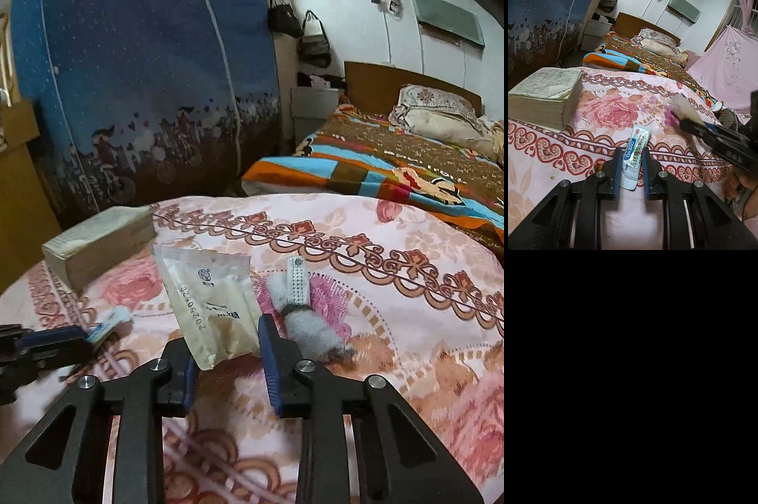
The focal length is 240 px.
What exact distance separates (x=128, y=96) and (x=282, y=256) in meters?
0.753

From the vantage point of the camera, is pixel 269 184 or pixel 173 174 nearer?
pixel 269 184

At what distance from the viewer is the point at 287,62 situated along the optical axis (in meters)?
1.530

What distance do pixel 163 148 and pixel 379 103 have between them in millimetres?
1981

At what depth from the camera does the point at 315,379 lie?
0.070 m

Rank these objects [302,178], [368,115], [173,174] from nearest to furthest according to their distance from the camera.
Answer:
1. [302,178]
2. [173,174]
3. [368,115]

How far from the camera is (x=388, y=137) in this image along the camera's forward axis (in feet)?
3.400

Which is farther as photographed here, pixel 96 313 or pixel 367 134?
pixel 367 134

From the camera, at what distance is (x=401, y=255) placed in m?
0.151

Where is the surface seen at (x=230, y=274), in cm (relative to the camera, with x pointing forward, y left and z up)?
(11.5, 1.0, -1.1)

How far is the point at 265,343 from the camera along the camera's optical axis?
0.312ft

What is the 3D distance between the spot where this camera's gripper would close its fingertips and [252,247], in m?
0.075

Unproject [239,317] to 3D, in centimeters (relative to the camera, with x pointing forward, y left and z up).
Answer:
(10.7, 0.6, -3.0)

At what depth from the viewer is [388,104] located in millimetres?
1584

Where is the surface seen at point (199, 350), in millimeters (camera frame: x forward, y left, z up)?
(86, 20, -38)

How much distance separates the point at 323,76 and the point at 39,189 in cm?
232.9

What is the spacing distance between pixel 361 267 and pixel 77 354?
193 millimetres

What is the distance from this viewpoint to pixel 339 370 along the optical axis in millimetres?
106

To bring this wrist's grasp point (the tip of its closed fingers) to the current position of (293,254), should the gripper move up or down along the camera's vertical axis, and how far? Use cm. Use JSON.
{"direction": "up", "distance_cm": 3.9}

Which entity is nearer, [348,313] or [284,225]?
[348,313]

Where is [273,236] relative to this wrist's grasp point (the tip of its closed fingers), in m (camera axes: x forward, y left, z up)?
(0.066, -0.030, 0.053)

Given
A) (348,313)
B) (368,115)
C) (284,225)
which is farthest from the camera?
(368,115)

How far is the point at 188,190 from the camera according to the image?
92.4 cm

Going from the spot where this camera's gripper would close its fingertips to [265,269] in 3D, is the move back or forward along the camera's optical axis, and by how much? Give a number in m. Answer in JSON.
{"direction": "forward", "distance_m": 0.040}

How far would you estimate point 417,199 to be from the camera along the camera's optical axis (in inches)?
16.95

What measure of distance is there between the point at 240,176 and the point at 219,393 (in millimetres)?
1236

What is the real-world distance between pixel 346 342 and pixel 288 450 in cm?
6.6
